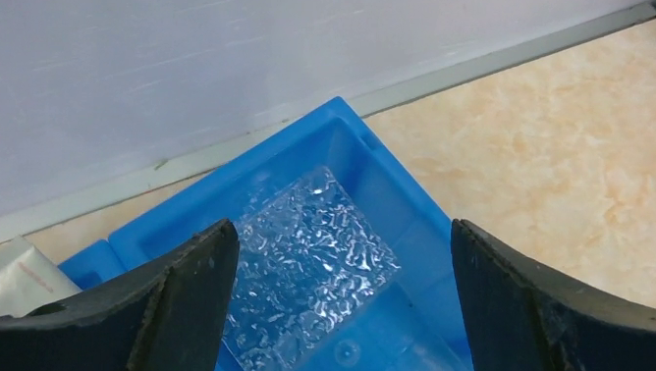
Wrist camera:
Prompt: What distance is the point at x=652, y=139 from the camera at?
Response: Roughly 415 millimetres

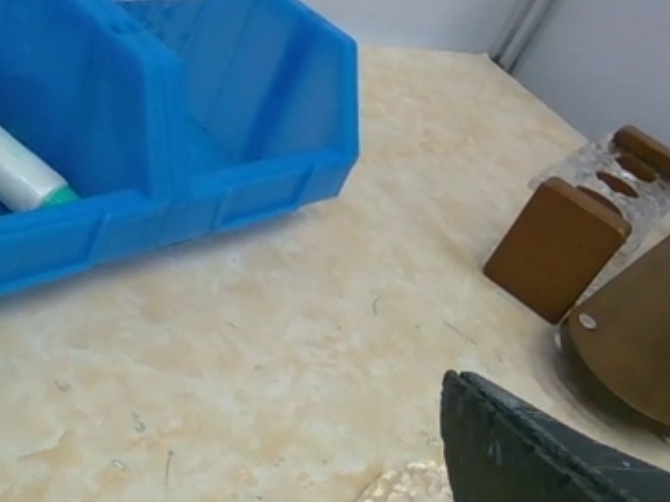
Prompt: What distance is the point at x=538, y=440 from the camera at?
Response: Roughly 113 millimetres

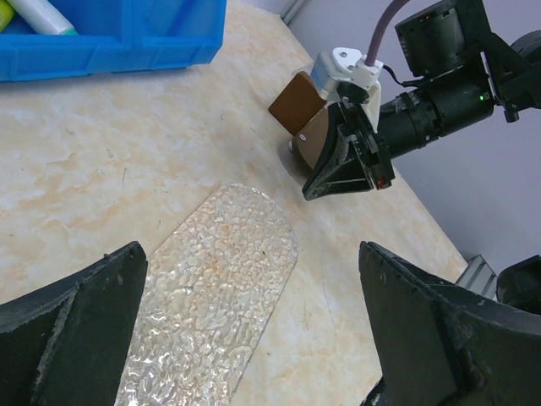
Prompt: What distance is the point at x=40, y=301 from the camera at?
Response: Roughly 84 millimetres

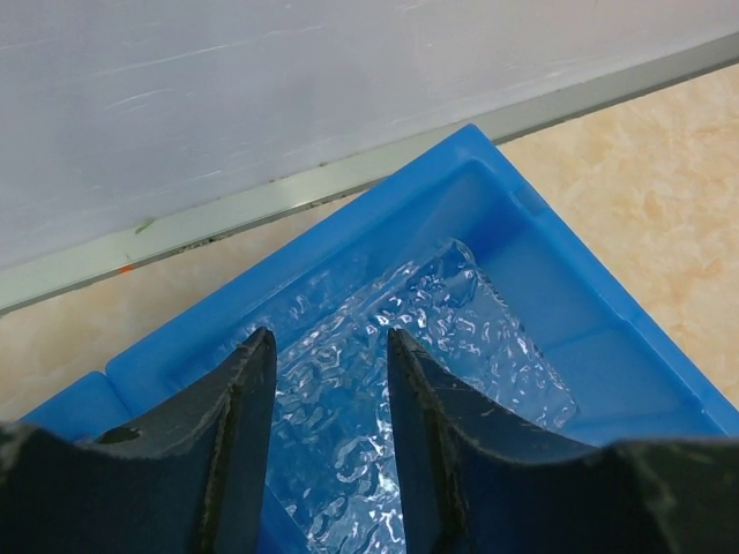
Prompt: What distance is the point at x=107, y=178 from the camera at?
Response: Roughly 238 millimetres

